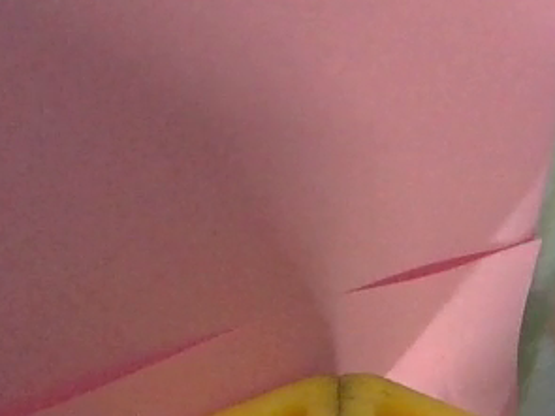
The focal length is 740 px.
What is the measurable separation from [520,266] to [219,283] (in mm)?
65

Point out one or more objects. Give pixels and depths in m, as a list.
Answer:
- paper [202,25]: 0.068 m

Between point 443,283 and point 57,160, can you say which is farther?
point 443,283

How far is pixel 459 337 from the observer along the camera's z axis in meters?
0.117

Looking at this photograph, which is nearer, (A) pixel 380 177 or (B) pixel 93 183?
(B) pixel 93 183

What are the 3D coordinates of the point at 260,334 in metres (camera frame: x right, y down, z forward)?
(-0.002, 0.014, 0.086)

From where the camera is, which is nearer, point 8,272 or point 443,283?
point 8,272

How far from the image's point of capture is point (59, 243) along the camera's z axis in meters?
0.065

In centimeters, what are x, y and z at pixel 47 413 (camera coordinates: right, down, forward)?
(-2.0, 1.8, 7.0)

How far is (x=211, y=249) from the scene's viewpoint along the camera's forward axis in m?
0.077

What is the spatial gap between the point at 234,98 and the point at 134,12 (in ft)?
0.046

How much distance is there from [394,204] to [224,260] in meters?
0.027

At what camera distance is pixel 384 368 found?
0.343 ft

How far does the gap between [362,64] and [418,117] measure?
14 mm

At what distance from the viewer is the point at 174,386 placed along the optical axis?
79 millimetres

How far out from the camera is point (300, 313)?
89 millimetres

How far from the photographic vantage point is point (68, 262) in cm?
6.6

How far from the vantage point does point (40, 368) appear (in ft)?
0.223
